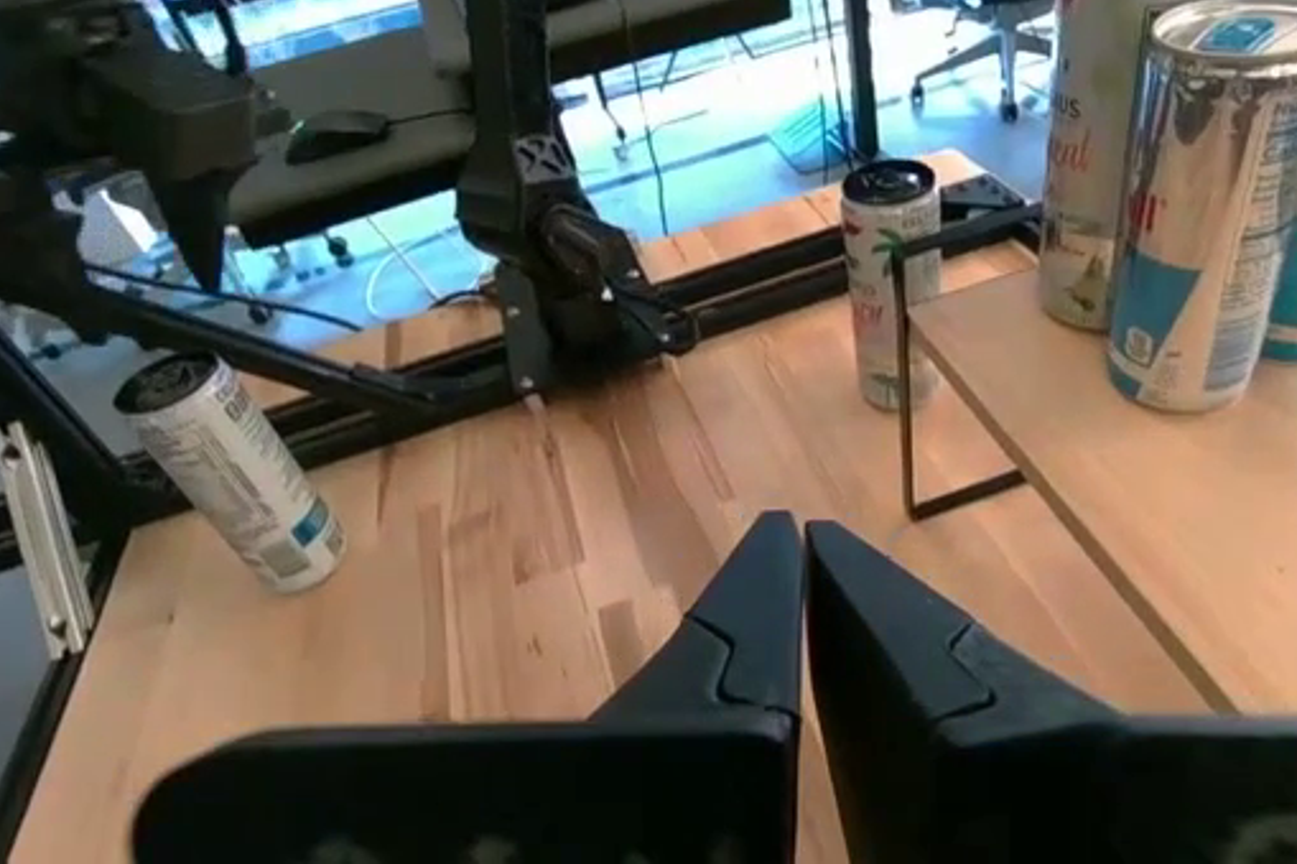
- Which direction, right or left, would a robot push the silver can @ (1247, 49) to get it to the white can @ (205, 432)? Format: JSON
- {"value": "left"}
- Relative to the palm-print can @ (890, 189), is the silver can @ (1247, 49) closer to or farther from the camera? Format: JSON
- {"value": "closer"}
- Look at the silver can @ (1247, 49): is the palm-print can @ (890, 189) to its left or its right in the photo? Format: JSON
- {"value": "left"}
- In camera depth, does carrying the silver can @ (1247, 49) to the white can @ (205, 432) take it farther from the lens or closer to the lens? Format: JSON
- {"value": "farther"}
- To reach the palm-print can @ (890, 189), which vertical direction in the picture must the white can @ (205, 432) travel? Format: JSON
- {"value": "up"}
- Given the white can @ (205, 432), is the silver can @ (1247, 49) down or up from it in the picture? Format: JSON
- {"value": "up"}
